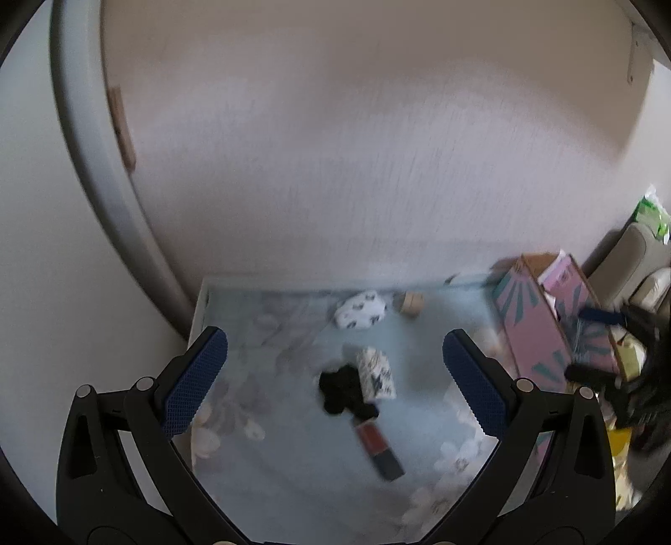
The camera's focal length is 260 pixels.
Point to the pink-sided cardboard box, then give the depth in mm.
column 541, row 331, 272 millimetres
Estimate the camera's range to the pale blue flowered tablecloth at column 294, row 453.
240 millimetres
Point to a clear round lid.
This photo doesn't show any clear round lid.
